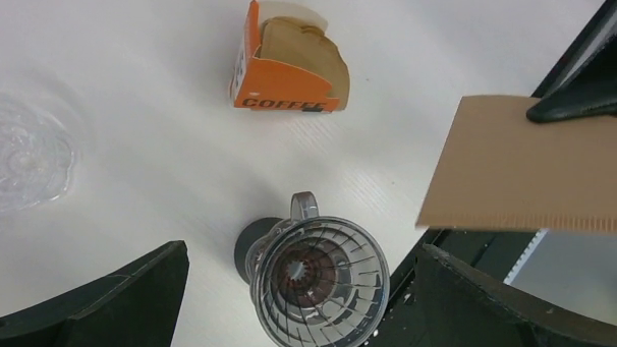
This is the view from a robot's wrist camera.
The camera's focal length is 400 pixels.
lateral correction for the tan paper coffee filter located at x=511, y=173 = 10.9 centimeters right
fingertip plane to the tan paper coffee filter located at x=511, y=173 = 6.3 centimeters
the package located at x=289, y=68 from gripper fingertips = 26.9 centimeters
